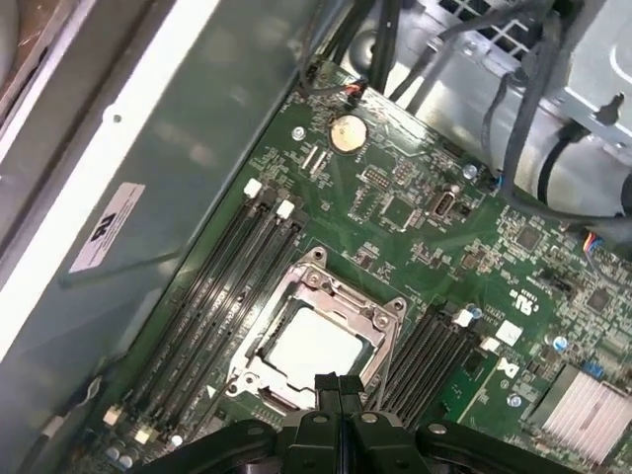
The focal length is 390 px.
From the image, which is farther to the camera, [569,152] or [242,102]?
[569,152]

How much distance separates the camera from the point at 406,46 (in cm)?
23.9

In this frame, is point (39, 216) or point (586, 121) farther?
point (586, 121)

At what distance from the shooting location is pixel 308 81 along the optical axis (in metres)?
0.215

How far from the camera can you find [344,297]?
22.5 cm

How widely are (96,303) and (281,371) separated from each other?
4.57 inches

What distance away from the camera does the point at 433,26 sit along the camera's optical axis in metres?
0.239

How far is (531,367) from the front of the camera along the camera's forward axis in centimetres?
23.6

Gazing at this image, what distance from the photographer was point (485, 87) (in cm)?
23.9

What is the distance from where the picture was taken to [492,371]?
202 mm

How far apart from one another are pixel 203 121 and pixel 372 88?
122 mm

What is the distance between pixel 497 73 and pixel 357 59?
0.087 m

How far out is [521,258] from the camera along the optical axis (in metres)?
0.233

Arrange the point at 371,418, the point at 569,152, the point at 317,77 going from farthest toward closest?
the point at 569,152 → the point at 317,77 → the point at 371,418

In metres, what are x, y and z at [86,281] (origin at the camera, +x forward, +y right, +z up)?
(0.125, -0.074, -0.013)

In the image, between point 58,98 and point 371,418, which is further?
point 371,418

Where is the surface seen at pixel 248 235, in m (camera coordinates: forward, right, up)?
(0.224, -0.039, 0.004)

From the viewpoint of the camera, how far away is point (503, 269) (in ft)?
0.765

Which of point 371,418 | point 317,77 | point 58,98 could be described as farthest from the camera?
point 317,77

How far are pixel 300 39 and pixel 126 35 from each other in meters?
0.132

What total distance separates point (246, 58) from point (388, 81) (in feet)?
0.414

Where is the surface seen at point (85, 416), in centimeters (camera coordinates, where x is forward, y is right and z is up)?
(22.6, -13.5, -10.2)

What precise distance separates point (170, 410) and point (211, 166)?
0.150m
